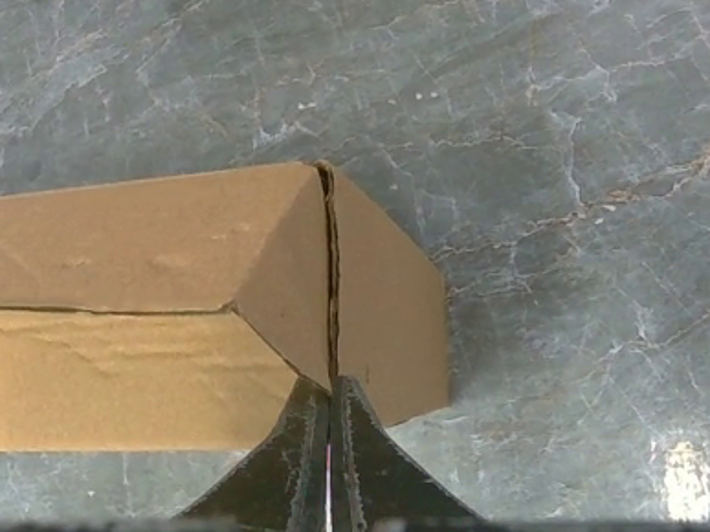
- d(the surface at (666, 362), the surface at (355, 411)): 8.5 inches
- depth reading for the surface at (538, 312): 12.3 inches
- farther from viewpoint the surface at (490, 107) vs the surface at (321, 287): The surface at (490, 107)
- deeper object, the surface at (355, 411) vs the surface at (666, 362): The surface at (666, 362)
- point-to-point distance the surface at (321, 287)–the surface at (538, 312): 7.1 inches
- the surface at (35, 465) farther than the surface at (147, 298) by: 10.0 inches
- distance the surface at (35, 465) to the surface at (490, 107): 12.0 inches
